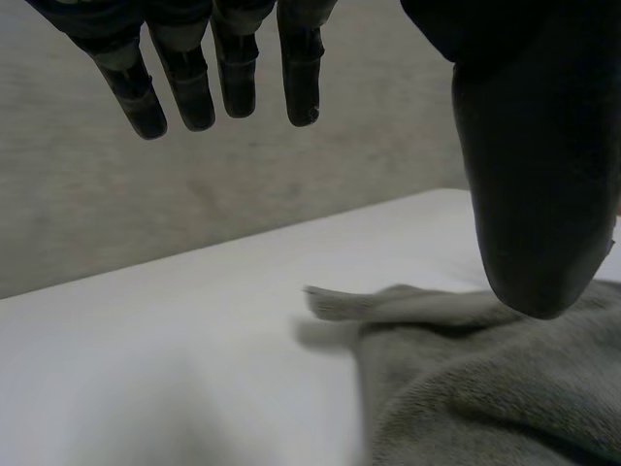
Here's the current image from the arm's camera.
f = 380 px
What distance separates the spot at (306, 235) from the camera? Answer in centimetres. about 71.5cm
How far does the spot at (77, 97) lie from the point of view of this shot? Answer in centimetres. about 53.5cm
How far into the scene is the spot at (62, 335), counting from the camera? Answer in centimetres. about 43.2cm
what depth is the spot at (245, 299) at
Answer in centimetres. about 51.2cm
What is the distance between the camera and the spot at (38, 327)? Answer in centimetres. about 45.2cm
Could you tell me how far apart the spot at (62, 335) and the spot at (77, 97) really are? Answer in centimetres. about 33.1cm
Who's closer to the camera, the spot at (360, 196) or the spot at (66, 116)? the spot at (66, 116)
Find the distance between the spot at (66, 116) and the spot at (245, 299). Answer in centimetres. about 36.3cm
